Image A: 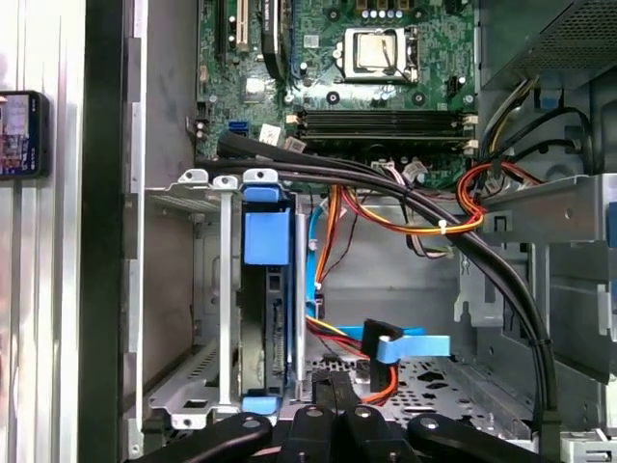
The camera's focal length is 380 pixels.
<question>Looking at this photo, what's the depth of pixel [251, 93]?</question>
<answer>33.3 cm</answer>
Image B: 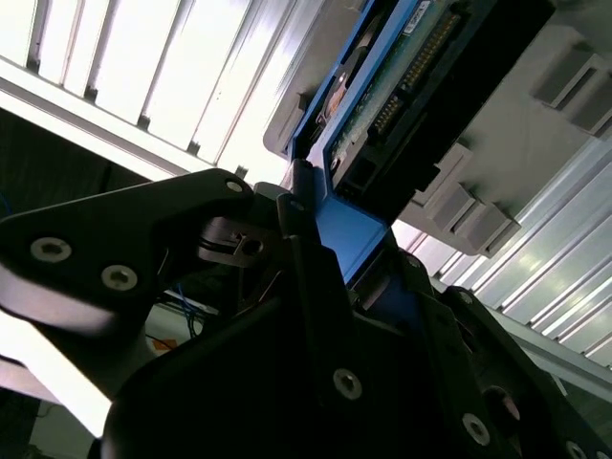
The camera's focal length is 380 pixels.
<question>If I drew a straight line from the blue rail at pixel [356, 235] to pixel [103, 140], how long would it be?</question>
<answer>24.1 cm</answer>
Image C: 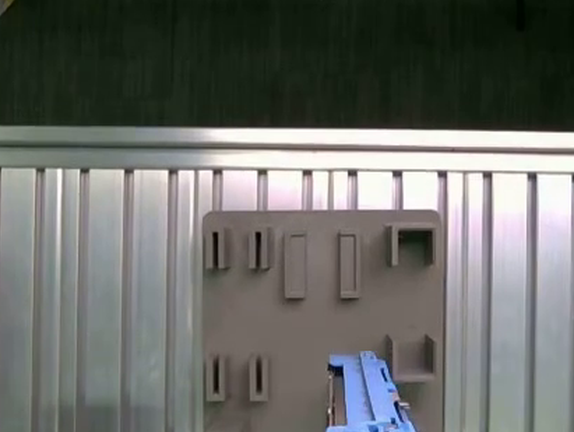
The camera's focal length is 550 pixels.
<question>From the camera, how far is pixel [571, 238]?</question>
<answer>46.9 cm</answer>
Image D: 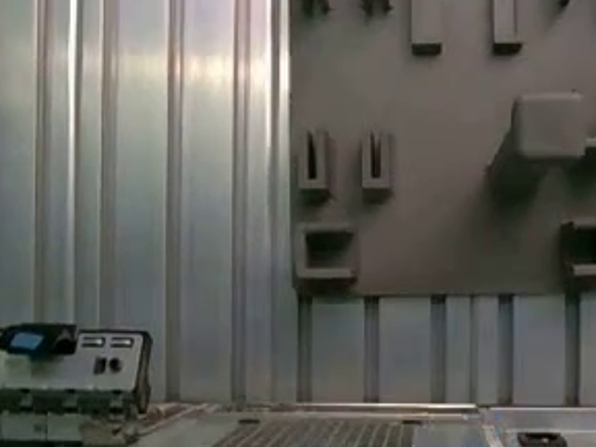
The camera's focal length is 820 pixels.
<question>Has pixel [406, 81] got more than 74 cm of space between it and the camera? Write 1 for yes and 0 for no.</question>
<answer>0</answer>
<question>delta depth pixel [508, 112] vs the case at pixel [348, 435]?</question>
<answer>10.5 cm</answer>
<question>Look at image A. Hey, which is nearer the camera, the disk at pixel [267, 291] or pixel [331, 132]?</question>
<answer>The disk at pixel [267, 291]</answer>
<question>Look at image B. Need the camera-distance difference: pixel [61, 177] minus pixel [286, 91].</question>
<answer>95.9 cm</answer>
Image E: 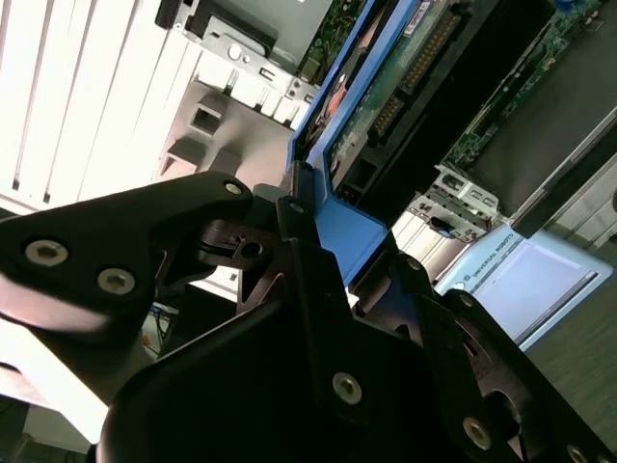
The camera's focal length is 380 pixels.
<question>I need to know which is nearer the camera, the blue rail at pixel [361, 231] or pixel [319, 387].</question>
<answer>Pixel [319, 387]</answer>
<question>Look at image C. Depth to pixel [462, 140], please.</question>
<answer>48.1 cm</answer>
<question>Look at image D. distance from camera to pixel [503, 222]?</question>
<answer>46.9 cm</answer>
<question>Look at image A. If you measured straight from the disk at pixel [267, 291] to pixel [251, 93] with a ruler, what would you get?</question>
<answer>20.8 cm</answer>
